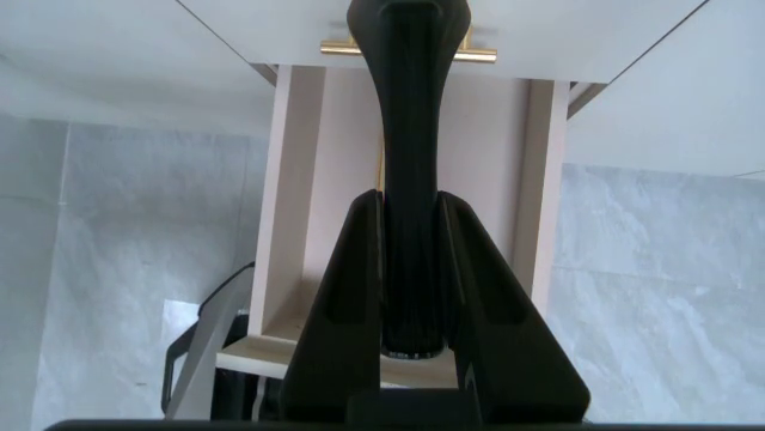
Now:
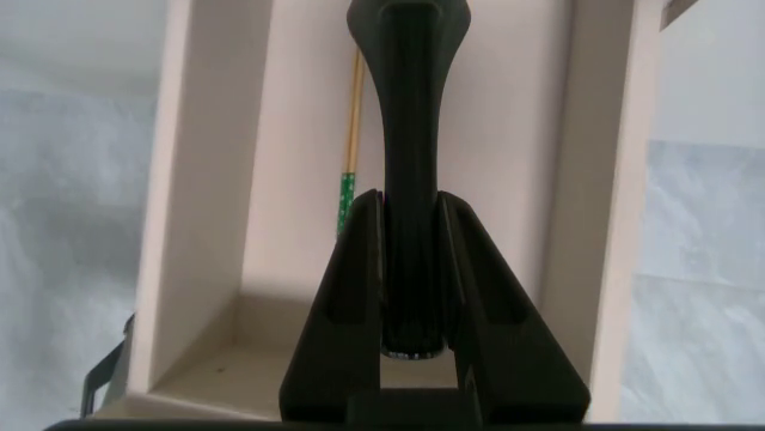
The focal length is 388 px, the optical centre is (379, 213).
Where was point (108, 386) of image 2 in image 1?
[185, 356]
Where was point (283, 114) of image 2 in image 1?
[332, 154]
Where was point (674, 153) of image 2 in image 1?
[626, 177]
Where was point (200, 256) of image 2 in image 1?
[283, 253]
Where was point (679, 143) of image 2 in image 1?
[629, 169]
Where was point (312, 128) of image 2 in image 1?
[353, 164]
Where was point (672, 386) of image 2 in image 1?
[628, 360]
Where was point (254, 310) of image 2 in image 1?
[310, 293]
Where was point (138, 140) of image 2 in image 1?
[194, 162]
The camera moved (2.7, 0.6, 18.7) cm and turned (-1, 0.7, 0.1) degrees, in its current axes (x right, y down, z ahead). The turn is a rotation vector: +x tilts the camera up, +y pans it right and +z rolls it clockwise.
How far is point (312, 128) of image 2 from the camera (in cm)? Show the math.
Match in image 1: (353, 164)
Lens distortion: small
With the camera's turn undone = (353, 164) rotated by (1, -0.7, -0.1) degrees = (348, 157)
Shift in x = 348 - 312 = 36 px
Pixels from centre = 348 - 379 = -31 px
Depth = (focal length * move right - pixels from centre * move ahead) / shift = (388 * 2.7 - (-31) * 18.7) / 36 = (1047.6 - (-579.7)) / 36 = 1627.3 / 36 = 45.2 cm
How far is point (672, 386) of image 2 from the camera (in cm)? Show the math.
Match in image 1: (628, 360)
Lens distortion: small
With the camera's turn undone = (628, 360) rotated by (1, -0.7, -0.1) degrees = (620, 351)
Shift in x = 620 - 672 = -52 px
Pixels from centre = 620 - 379 = 241 px
Depth = (focal length * move right - pixels from centre * move ahead) / shift = (388 * 2.7 - 241 * 18.7) / (-52) = (1047.6 - 4506.7) / (-52) = -3459.1 / (-52) = 66.5 cm
